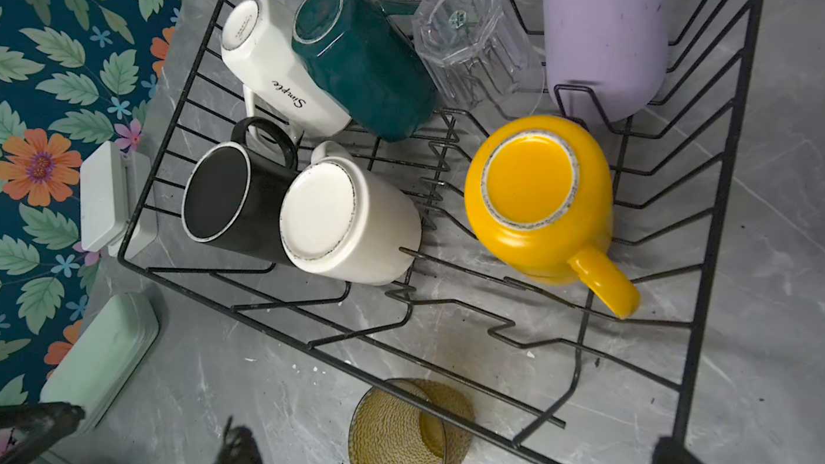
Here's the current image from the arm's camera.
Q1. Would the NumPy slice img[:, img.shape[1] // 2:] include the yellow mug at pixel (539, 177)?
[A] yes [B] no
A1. A

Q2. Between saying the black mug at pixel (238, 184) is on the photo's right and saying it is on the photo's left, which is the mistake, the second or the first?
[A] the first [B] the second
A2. A

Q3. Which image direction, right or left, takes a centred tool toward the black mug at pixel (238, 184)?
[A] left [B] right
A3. A

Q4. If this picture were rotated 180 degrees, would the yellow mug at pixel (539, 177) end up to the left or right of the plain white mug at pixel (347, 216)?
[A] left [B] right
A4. A

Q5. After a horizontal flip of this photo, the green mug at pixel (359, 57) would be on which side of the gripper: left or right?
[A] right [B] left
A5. A

